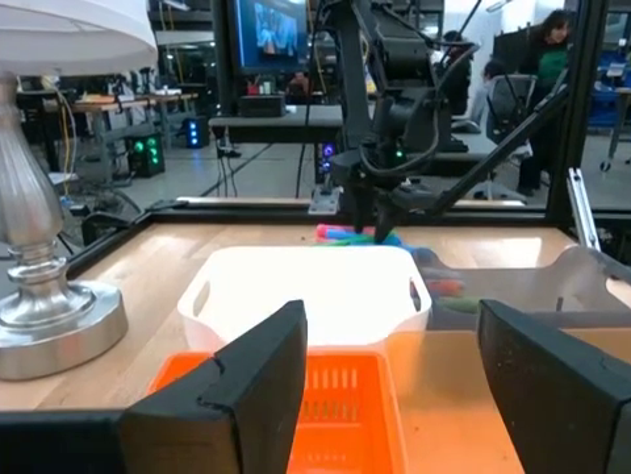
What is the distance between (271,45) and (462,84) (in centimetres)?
84.4

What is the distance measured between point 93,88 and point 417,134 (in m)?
5.279

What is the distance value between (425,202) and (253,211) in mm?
346

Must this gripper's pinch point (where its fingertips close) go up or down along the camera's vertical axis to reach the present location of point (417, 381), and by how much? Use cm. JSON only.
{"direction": "down", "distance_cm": 9.0}

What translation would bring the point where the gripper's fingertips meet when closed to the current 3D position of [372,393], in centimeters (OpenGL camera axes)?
(2.1, -8.7, -18.0)

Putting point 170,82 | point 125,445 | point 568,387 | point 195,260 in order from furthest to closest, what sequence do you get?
point 170,82 → point 195,260 → point 568,387 → point 125,445

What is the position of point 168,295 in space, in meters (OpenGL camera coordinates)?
(-0.174, -0.070, -0.522)

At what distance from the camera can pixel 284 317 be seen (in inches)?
3.73

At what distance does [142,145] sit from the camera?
4698mm

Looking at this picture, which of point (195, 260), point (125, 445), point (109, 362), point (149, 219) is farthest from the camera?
point (149, 219)

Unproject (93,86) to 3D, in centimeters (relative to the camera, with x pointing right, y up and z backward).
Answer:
(-242.1, 165.3, -486.4)

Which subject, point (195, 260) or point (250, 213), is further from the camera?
point (250, 213)

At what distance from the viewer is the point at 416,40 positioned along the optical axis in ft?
1.774

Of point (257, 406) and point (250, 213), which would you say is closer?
point (257, 406)

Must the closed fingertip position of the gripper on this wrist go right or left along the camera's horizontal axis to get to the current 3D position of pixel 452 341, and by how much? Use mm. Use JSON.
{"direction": "right", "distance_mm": 82}

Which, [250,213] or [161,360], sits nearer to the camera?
[161,360]

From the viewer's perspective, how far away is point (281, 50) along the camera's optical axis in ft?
4.249

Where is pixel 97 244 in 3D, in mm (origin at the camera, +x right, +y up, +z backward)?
(-316, -11, -645)

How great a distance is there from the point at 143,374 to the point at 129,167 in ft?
15.576

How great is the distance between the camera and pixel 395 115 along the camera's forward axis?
528 millimetres

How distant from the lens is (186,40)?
5230mm

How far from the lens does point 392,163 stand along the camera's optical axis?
0.560m

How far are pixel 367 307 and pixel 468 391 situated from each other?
12.0 centimetres

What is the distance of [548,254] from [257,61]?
883mm

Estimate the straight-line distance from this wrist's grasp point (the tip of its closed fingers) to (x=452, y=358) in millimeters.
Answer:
231

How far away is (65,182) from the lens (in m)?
3.790

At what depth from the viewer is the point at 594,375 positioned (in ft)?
0.204
